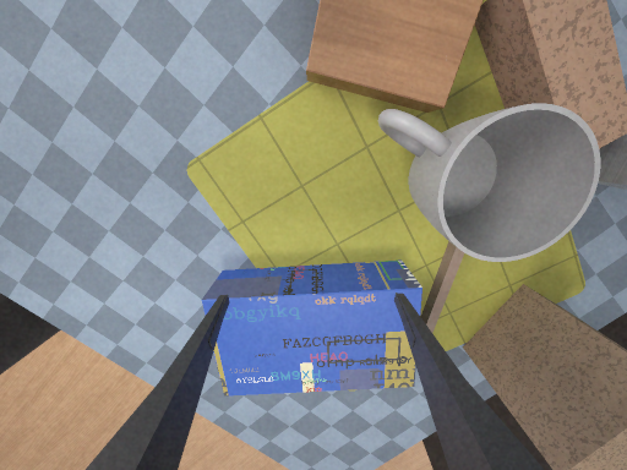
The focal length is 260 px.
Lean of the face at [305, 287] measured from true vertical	0 degrees
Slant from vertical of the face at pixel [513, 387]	0 degrees
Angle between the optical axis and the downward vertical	19 degrees
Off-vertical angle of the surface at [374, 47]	90 degrees
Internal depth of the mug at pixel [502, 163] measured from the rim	3 inches
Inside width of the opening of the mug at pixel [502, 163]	3 inches
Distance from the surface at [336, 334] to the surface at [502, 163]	7 inches
